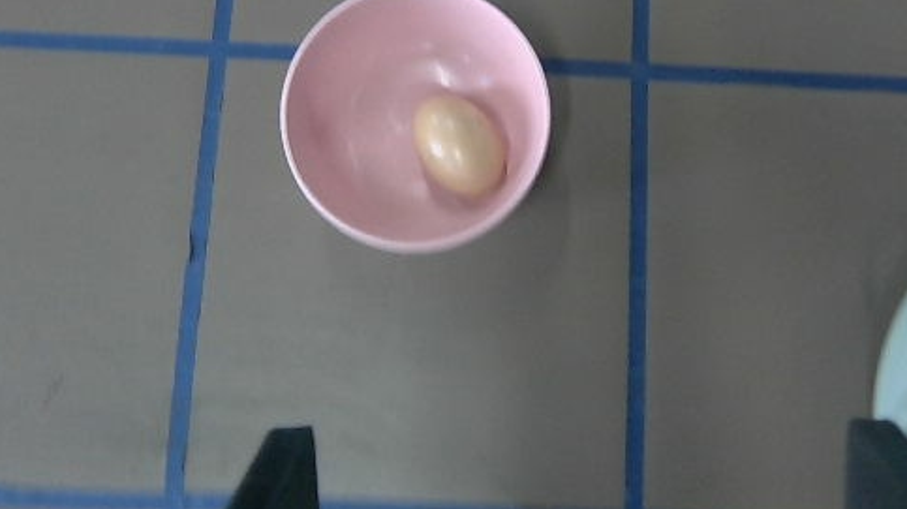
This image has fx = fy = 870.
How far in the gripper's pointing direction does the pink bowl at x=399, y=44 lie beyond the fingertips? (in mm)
around 322 mm

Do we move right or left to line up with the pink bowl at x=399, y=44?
left

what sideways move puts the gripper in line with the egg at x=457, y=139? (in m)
left: 0.038 m

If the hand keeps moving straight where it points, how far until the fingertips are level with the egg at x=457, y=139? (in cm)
around 29.5 cm

